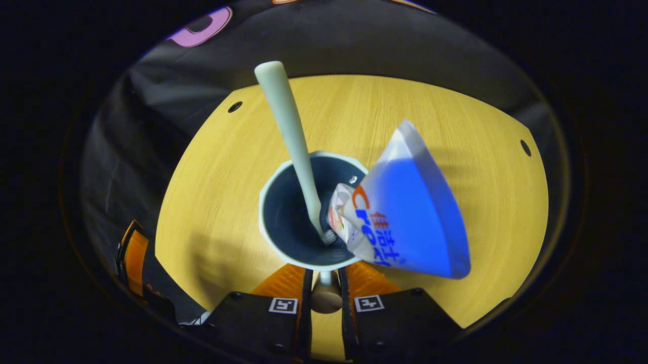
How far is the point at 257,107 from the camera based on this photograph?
34.4cm

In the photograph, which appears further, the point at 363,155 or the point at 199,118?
the point at 199,118

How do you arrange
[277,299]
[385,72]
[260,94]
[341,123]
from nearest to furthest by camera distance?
[277,299]
[341,123]
[385,72]
[260,94]

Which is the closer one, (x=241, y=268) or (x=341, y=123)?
(x=241, y=268)

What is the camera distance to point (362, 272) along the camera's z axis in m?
0.095

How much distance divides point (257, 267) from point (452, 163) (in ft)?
1.162

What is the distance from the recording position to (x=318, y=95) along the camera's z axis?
0.311m

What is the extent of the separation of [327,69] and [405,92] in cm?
22.2

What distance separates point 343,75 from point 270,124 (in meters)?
0.249

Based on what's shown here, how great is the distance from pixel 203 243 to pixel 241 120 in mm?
337

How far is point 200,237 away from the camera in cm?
24.2

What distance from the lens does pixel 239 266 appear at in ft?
0.678

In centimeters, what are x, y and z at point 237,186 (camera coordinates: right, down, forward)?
(-15.6, 0.0, 26.1)

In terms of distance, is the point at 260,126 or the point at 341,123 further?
the point at 260,126

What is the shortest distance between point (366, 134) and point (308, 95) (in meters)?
0.191

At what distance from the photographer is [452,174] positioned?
19.1 centimetres

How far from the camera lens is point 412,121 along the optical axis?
23.8 centimetres

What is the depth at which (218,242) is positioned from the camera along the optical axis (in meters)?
0.230

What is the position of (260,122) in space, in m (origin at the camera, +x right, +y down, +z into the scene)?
(-0.143, -0.162, 0.315)

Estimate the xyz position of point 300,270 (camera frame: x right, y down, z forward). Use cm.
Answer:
(-1.8, 7.0, 10.3)

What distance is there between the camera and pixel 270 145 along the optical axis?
0.279 m

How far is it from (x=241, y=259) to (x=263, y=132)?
10.71 inches

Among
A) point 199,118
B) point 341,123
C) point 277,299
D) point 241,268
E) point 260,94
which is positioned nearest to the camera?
point 277,299
